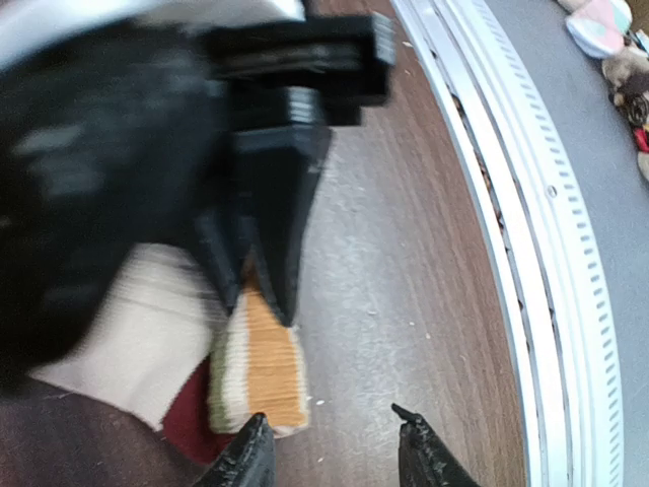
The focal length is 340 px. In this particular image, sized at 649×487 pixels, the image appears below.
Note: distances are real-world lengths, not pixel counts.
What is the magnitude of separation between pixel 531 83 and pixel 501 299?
21.6cm

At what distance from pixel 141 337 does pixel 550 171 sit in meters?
0.292

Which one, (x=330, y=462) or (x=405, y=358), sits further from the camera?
(x=405, y=358)

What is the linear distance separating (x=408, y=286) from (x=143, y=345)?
13.1 centimetres

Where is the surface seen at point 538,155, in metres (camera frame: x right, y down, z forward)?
(0.162, -0.077, 0.228)

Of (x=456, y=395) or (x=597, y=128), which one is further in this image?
(x=597, y=128)

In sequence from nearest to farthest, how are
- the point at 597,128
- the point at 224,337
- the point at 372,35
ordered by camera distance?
the point at 372,35, the point at 224,337, the point at 597,128

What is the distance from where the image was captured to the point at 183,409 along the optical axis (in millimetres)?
117

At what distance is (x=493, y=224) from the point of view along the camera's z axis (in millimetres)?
200

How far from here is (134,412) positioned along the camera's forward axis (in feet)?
0.400

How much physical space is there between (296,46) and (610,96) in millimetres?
477

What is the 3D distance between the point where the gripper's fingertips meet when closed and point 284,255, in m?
0.056

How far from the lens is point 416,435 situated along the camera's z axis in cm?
7.8

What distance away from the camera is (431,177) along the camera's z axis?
0.639ft

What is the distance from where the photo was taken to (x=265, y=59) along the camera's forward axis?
7.8cm

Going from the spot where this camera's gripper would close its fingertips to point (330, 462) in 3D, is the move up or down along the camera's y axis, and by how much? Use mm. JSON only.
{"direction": "down", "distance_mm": 46}

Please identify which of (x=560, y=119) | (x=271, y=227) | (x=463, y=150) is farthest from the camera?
(x=560, y=119)

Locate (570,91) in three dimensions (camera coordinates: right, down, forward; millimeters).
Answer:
(257, -175, 280)

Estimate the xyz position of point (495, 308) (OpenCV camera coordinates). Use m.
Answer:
(0.097, 0.033, 0.187)

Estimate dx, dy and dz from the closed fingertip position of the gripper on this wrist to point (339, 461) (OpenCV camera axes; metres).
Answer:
(0.002, 0.046, 0.049)

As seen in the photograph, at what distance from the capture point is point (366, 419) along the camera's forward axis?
151 millimetres

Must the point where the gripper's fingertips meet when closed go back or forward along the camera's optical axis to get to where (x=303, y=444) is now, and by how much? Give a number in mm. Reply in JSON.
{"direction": "forward", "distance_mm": 47}

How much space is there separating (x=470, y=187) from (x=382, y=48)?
0.491 feet

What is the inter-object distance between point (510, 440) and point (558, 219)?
0.527 ft

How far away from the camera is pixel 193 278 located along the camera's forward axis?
143 millimetres

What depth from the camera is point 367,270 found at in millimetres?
169

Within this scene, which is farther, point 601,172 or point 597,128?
point 597,128
